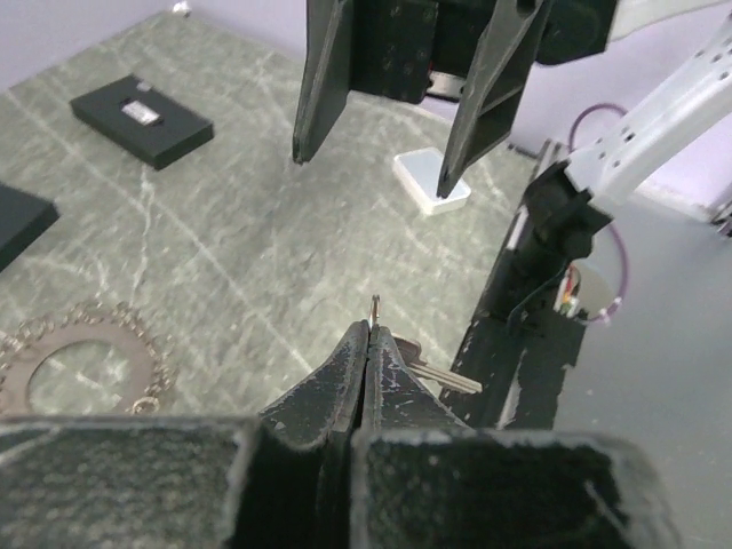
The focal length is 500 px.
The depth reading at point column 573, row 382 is 21.0 inches.
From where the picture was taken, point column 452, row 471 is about 1.3 inches away.
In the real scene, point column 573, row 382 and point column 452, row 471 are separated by 22.0 inches, point to point.
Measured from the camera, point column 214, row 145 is 27.2 inches away.
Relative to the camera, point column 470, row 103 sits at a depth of 7.4 inches.
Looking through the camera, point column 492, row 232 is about 26.0 inches away.
